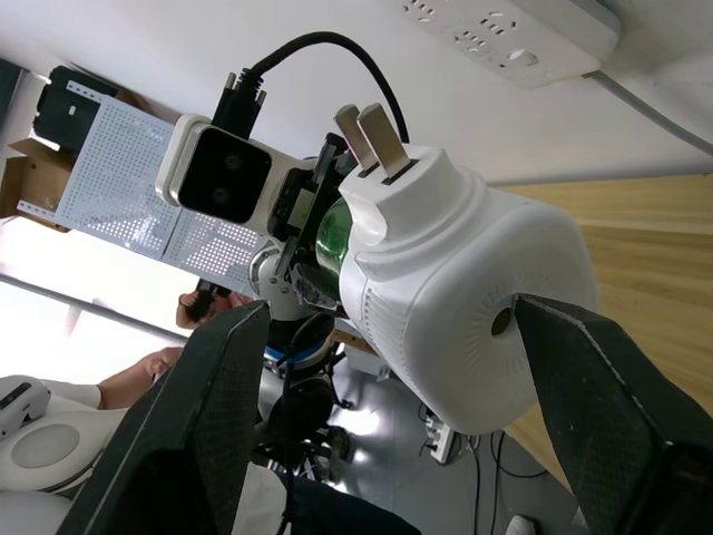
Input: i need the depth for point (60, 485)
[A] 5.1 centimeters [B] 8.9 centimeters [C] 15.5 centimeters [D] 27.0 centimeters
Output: D
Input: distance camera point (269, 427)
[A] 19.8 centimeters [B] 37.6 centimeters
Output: B
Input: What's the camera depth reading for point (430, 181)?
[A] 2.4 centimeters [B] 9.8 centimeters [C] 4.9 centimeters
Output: B
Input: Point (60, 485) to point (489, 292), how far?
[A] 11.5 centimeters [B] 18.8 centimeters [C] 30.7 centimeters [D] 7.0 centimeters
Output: C
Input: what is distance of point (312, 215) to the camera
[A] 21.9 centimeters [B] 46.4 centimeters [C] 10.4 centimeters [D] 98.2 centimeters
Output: A
